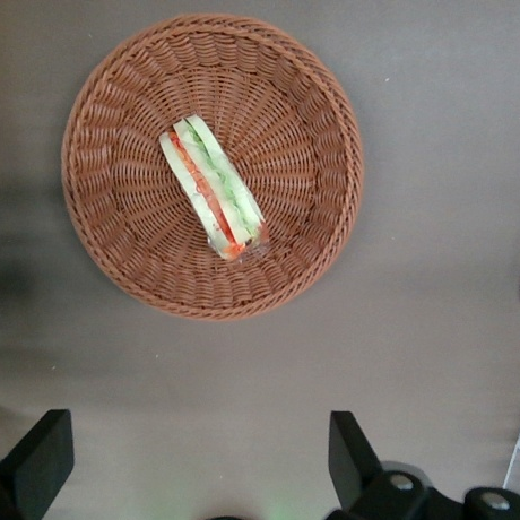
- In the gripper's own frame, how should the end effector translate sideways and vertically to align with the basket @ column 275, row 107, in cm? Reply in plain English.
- It's 5 centimetres right and 17 centimetres up in the gripper's frame.
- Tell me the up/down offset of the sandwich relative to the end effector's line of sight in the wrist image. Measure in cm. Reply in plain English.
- A correction of 7 centimetres up.
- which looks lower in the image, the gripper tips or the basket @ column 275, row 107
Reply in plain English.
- In the image, the gripper tips appear lower than the basket @ column 275, row 107.
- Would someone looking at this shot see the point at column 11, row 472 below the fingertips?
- Yes.
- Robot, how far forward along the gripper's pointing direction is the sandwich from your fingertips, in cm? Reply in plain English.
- Around 23 centimetres to go.
